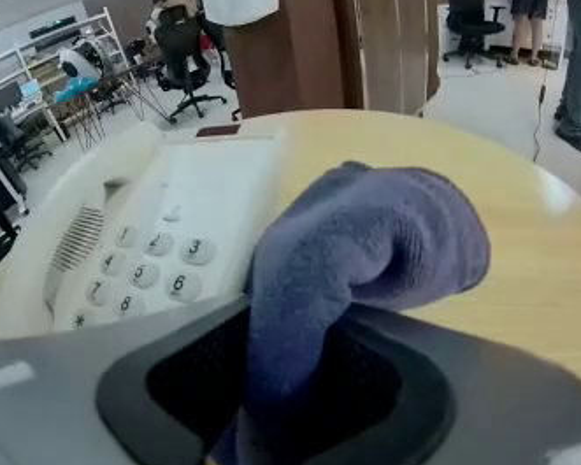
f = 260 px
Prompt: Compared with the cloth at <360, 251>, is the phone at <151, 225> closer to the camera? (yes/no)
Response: No.

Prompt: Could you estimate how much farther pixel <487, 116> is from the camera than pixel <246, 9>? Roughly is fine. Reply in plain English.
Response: Something like 83 centimetres.

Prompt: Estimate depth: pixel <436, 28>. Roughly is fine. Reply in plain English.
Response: The depth is 111 centimetres.

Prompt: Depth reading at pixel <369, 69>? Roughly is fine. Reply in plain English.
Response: About 82 centimetres from the camera.

